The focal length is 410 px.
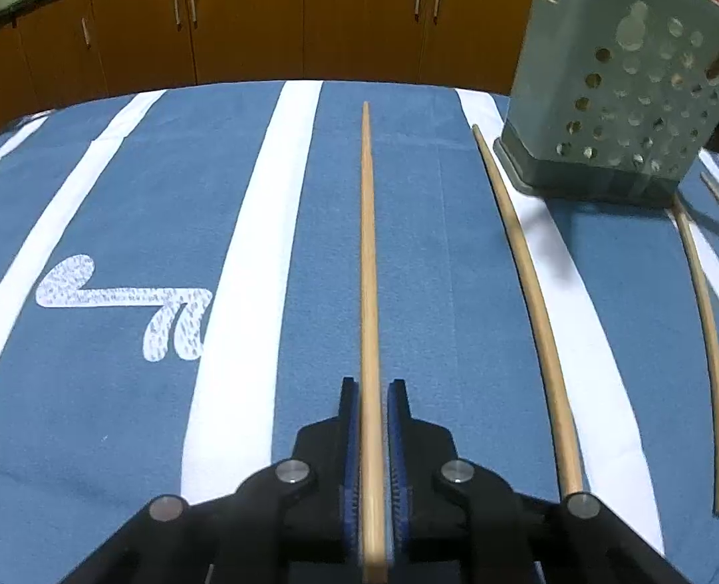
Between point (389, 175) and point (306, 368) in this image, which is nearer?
point (306, 368)

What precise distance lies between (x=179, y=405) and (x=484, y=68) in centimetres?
143.1

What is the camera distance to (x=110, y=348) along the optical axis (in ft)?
0.457

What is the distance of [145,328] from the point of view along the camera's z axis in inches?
5.75

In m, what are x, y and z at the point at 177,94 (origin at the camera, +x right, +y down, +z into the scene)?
(-0.149, -0.159, 0.280)

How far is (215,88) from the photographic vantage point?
0.284 m

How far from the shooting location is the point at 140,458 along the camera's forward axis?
0.114 meters

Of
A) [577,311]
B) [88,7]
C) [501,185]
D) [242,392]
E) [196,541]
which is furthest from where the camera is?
[88,7]

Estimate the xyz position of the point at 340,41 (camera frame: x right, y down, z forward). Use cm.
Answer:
(-6.8, -81.2, 114.7)

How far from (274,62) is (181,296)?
1.316 meters

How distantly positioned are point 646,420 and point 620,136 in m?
0.151

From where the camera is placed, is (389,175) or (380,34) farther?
(380,34)

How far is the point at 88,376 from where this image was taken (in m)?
0.130

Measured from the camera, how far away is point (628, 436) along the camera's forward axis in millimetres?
123

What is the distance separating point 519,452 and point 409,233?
10.7 cm

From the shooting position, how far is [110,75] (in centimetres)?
115.3

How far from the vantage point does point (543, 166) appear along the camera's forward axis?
0.200m
